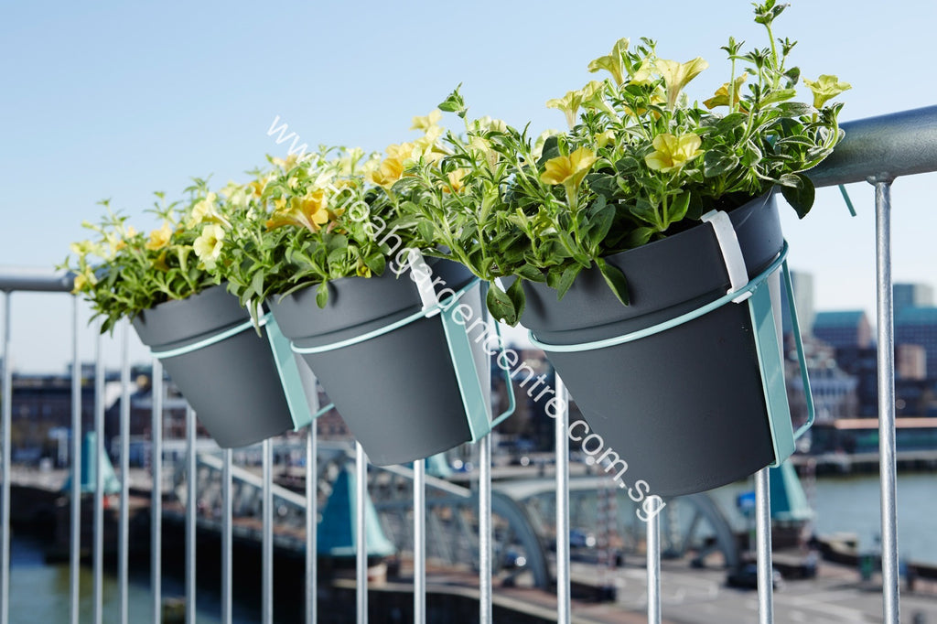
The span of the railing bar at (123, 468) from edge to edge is 0.5 inches.
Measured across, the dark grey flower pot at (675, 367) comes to 8.2 inches.
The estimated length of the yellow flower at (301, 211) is 2.4 inches.
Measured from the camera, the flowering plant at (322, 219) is 45.5 inches away.
